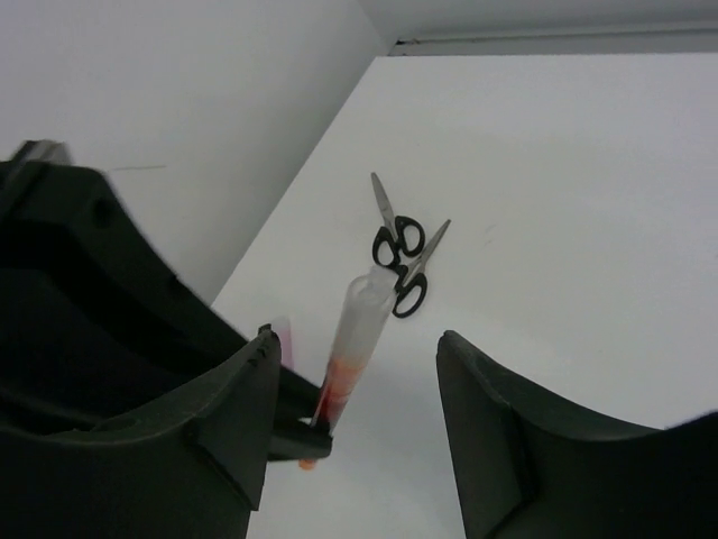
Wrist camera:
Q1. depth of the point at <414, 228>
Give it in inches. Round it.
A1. Seen from the camera, the point at <414, 228> lies at a depth of 19 inches.

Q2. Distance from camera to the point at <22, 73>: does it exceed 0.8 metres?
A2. No.

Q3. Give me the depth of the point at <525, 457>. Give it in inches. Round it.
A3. In this image, the depth of the point at <525, 457> is roughly 3 inches.

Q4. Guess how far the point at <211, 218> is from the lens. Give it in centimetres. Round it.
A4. The depth of the point at <211, 218> is 70 centimetres.

